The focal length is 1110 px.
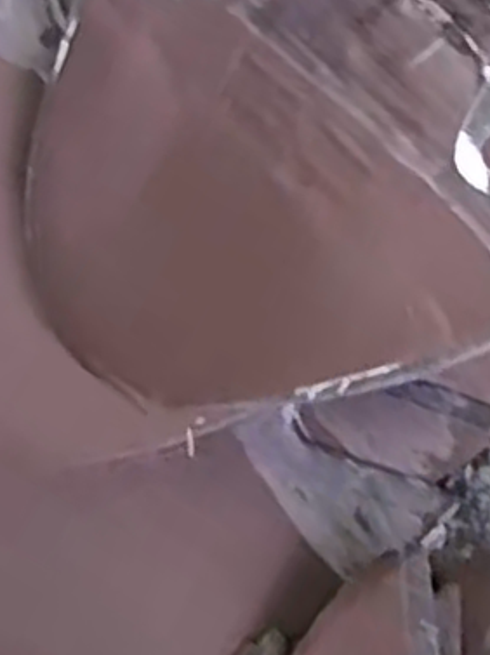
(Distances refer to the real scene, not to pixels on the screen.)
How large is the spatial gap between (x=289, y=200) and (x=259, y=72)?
0.043 metres

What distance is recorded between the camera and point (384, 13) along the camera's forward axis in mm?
346

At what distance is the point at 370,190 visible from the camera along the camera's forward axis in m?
0.333

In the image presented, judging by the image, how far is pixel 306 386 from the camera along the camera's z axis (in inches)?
12.80

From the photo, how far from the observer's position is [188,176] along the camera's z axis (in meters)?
0.338

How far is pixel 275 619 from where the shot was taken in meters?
0.348

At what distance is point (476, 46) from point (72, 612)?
0.706 ft

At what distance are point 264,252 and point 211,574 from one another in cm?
10.1

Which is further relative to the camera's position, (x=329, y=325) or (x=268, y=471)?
(x=268, y=471)

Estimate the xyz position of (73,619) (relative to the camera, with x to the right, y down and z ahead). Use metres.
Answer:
(-0.052, 0.088, 0.356)

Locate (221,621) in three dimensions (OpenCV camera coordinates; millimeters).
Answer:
(-7, 87, 352)

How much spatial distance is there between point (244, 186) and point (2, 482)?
0.122 m

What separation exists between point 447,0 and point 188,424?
0.156m

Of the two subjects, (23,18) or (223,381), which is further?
(23,18)

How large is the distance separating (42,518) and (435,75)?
0.185 metres

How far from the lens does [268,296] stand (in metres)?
0.332

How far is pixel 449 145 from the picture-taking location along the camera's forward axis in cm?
33.4

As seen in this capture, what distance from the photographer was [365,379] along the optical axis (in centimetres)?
32.1

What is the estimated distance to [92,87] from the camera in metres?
0.348

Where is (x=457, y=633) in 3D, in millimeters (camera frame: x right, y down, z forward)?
(61, 86, 333)
